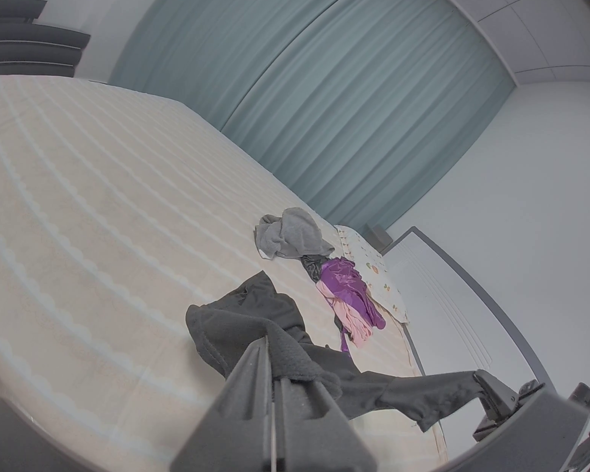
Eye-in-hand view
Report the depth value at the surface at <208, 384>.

19.7 centimeters.

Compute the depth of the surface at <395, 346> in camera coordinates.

Approximately 71.9 centimeters.

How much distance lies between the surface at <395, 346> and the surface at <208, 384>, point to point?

About 80.1 centimeters apart.

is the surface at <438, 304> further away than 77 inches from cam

No.

